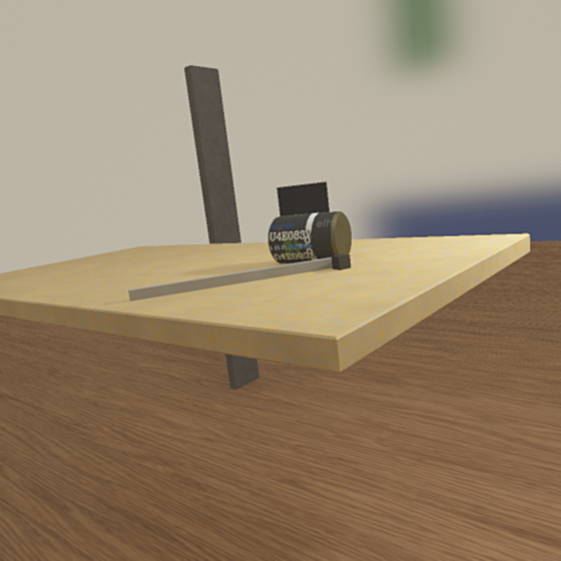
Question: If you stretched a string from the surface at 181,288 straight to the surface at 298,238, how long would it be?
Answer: 18.9 centimeters.

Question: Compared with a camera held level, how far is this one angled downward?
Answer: 10°.

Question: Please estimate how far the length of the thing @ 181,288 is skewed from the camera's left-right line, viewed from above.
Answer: 15°.

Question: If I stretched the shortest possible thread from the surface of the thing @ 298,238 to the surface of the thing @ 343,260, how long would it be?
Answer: 2.5 centimeters.

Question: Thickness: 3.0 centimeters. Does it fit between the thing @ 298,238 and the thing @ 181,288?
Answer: No.

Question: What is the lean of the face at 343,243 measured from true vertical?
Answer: 0°.

